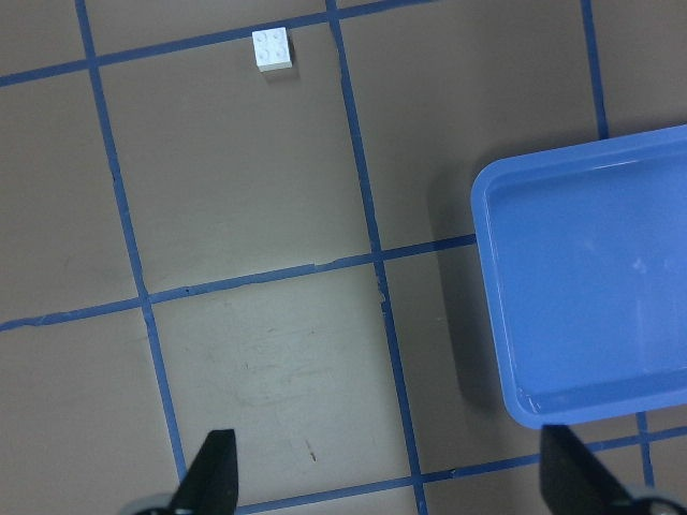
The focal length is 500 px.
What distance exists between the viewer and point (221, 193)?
1.610ft

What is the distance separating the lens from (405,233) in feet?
1.624

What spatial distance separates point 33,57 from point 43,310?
0.814ft

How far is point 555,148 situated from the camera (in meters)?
0.489

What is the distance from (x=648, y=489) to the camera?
20.40 inches

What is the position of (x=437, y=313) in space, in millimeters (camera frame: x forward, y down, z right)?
(502, 55, 92)

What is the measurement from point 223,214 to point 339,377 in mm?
201

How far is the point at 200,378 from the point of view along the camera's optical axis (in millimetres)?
506

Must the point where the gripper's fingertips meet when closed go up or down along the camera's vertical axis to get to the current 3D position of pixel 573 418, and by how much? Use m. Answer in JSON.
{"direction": "down", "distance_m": 0.097}

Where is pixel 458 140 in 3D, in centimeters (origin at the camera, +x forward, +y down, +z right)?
(48.8, -11.7, 11.0)

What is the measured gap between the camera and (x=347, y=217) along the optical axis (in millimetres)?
493

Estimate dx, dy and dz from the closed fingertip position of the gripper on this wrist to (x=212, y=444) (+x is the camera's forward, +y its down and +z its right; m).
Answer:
(-0.026, -0.007, -0.049)

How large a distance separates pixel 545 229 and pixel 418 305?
5.81 inches

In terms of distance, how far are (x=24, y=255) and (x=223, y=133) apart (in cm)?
23.5

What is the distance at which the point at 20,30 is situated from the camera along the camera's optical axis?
47.6cm

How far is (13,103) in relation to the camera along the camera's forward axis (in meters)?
0.482

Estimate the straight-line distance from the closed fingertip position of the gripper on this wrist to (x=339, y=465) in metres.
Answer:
0.388

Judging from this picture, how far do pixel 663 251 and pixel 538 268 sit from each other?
12.7 centimetres

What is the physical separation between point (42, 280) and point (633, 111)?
609 mm

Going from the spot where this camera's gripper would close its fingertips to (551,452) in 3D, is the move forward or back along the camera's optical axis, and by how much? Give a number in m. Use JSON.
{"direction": "back", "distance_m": 0.023}

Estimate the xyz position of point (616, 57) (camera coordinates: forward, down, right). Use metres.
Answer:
(0.482, -0.197, 0.263)

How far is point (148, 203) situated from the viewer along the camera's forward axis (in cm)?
49.1
